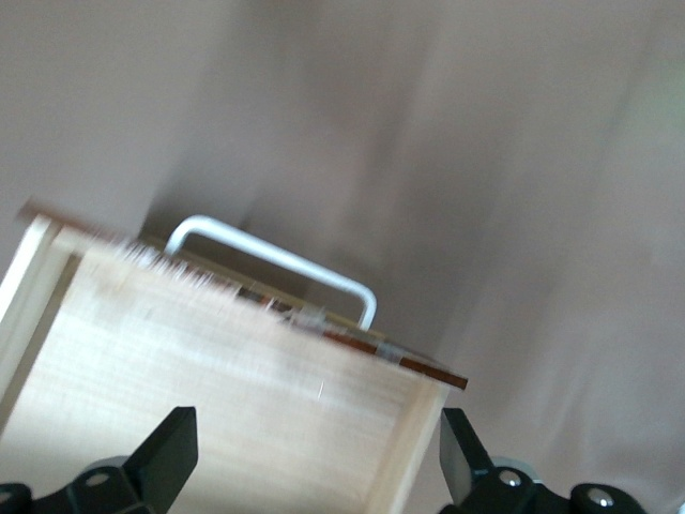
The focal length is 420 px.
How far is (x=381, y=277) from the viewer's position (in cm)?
48.2

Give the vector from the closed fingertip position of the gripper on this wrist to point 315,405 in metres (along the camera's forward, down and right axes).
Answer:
(0.204, 0.066, -0.017)

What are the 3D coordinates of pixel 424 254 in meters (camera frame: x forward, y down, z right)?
(0.488, -0.008, 0.092)

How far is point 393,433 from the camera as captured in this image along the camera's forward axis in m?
0.384

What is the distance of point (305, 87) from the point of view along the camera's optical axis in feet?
1.481

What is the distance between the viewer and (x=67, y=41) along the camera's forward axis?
412mm

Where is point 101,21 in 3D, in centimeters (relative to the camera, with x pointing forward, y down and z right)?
(41.5, -24.2, -24.7)

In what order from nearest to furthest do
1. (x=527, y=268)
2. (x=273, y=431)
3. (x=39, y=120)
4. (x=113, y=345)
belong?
1. (x=113, y=345)
2. (x=273, y=431)
3. (x=39, y=120)
4. (x=527, y=268)

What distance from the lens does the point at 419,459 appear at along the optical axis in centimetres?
34.7

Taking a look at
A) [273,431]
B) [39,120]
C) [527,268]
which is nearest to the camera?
[273,431]

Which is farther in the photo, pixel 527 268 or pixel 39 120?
pixel 527 268

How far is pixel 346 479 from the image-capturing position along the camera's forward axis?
0.382 m

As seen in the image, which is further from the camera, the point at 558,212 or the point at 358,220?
the point at 558,212

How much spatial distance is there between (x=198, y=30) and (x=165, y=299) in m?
0.288

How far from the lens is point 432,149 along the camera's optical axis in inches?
18.89

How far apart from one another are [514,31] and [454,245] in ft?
0.857

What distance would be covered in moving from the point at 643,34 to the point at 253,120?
19.32 inches

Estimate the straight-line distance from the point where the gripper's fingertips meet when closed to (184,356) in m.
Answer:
0.217

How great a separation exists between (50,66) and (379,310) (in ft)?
1.390

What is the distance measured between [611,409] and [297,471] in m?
0.433

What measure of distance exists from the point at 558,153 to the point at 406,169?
0.195 metres

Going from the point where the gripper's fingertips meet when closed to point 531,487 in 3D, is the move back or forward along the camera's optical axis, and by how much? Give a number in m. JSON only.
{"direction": "back", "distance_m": 0.064}

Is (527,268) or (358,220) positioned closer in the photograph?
(358,220)

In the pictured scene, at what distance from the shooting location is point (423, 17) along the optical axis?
1.529 ft

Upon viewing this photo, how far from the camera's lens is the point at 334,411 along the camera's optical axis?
0.372 metres

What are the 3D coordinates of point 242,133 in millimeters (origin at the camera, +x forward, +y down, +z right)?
(445, -138, -111)

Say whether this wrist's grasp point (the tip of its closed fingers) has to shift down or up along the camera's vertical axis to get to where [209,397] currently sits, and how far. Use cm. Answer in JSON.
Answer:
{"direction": "down", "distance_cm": 5.3}
